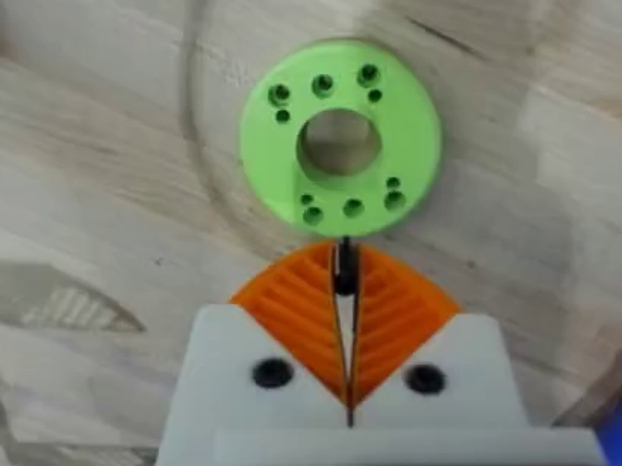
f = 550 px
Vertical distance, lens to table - 25 cm
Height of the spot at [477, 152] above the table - 0 cm
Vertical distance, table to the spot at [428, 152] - 2 cm
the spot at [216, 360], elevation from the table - 16 cm
